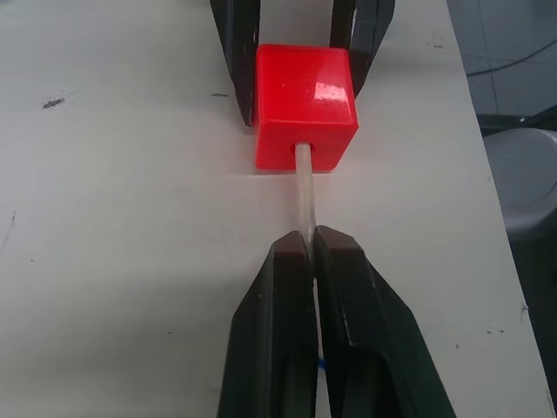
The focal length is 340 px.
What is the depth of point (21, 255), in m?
0.111
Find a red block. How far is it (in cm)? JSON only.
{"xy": [305, 100], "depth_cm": 10.1}
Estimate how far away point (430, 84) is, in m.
0.148
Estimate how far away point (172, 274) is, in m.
0.111
